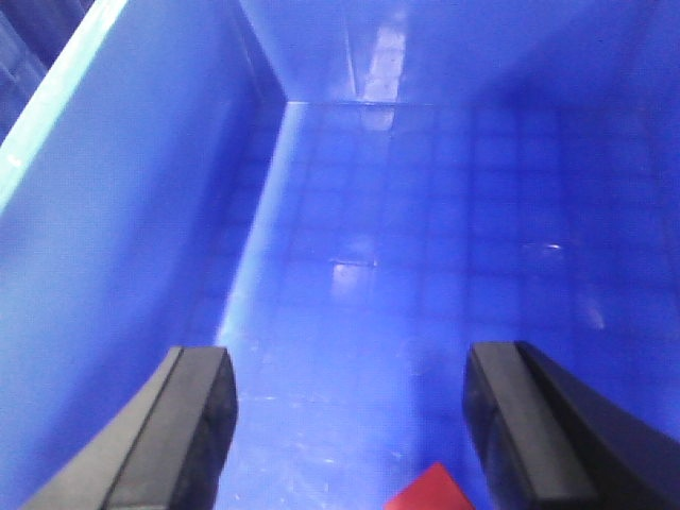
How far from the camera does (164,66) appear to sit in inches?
12.49

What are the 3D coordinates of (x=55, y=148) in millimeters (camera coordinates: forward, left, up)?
(239, 128, 41)

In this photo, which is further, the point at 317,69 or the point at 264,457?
the point at 317,69

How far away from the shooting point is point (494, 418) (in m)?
0.096

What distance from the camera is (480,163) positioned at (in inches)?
15.96

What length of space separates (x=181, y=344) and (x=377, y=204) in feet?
0.560

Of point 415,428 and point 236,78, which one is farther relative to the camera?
point 236,78

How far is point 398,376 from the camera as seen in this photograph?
0.322 m

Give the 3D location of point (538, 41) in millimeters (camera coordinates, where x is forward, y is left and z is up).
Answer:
(381, -143, 141)

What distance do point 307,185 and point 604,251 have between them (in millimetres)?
217

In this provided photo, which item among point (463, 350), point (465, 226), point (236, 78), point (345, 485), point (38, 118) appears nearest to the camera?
point (38, 118)

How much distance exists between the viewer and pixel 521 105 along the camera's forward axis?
1.400ft

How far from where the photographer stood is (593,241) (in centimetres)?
35.7

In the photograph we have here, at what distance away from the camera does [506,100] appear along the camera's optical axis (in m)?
0.426

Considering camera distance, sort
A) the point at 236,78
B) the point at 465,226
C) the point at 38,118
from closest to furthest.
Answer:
the point at 38,118 → the point at 465,226 → the point at 236,78

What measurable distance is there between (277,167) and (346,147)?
0.194 feet

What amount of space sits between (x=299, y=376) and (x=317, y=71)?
250 mm

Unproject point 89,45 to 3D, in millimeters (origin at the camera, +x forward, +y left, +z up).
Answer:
(264, 125, 97)

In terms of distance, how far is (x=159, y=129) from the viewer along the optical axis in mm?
315

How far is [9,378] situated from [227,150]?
0.228 m

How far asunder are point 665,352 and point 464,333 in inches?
4.51

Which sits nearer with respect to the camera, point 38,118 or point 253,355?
point 38,118

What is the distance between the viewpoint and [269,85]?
0.449 metres
